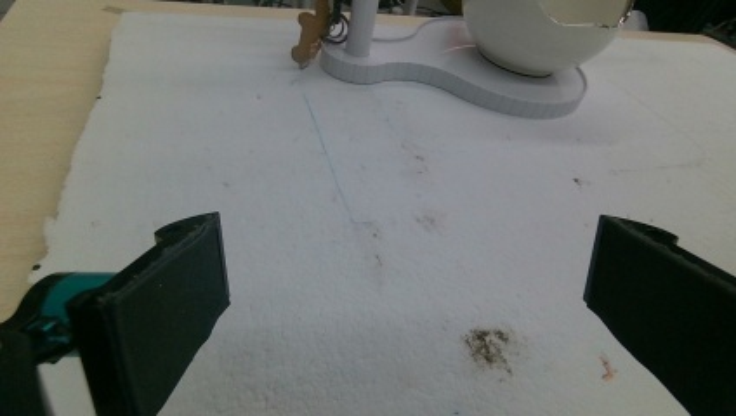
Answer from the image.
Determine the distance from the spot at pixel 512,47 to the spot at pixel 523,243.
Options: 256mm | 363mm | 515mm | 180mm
180mm
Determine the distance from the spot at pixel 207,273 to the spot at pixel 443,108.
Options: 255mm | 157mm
255mm
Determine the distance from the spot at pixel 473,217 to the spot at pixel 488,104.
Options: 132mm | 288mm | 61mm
132mm
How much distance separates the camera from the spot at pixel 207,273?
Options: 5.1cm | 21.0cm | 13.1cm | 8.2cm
8.2cm
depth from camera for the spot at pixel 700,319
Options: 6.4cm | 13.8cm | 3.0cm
6.4cm
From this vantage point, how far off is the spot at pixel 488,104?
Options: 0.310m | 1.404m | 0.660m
0.310m
